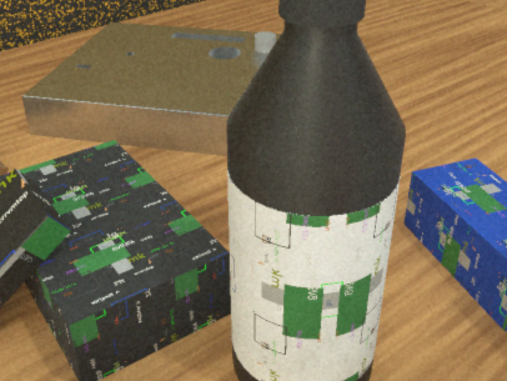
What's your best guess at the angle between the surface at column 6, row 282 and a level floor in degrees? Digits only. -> 90
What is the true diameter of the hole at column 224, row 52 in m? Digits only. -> 0.029
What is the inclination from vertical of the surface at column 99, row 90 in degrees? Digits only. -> 90
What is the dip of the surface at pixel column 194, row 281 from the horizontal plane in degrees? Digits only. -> 90
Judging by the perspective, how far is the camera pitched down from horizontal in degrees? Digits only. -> 35
